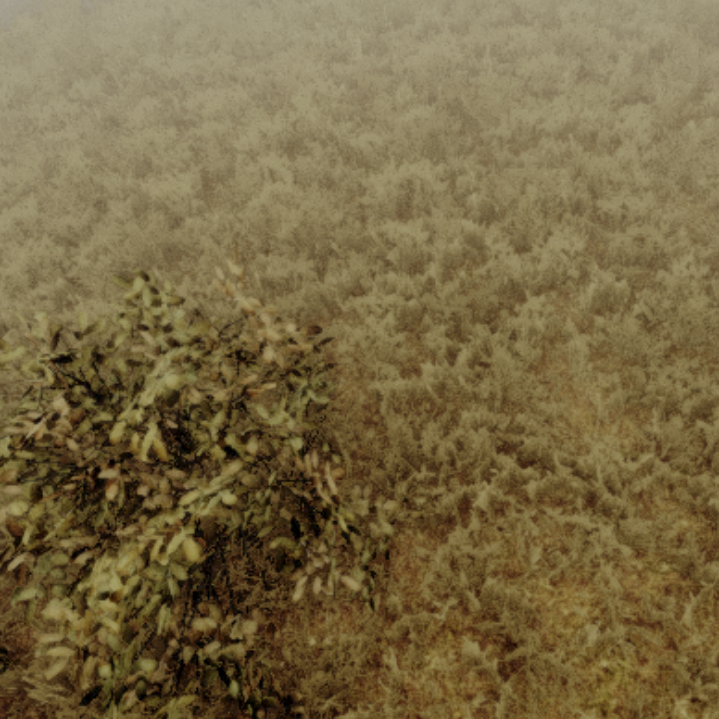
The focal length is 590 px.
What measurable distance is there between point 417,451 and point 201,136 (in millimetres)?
5138

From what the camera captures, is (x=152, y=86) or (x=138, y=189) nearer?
(x=138, y=189)

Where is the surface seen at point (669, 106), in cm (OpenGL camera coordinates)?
(360, 293, -611)

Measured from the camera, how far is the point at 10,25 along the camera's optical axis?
10.7 m

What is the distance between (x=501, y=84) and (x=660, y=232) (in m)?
3.23

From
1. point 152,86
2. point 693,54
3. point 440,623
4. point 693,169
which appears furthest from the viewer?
point 152,86

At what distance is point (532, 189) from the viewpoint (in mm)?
5367

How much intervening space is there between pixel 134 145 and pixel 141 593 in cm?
613

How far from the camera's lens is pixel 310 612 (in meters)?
4.43

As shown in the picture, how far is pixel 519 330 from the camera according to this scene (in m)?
5.17

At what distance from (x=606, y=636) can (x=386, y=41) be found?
8086 millimetres

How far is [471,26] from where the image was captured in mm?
8082

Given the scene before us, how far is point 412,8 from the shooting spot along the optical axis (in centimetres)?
863

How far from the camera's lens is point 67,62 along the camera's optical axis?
957 cm

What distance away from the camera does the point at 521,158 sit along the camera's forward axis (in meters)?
6.44

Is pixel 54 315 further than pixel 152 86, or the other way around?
pixel 152 86

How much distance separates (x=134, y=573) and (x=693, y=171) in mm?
6066

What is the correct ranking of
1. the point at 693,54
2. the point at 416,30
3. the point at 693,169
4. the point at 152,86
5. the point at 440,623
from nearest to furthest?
the point at 440,623, the point at 693,169, the point at 693,54, the point at 416,30, the point at 152,86

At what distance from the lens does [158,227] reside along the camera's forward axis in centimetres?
670

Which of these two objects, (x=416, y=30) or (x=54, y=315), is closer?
(x=54, y=315)

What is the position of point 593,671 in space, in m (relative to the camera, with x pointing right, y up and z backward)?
(1.52, -1.95, -3.90)

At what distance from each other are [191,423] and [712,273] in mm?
4768

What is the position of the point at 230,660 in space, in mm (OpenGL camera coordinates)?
(-598, -1457, -3318)
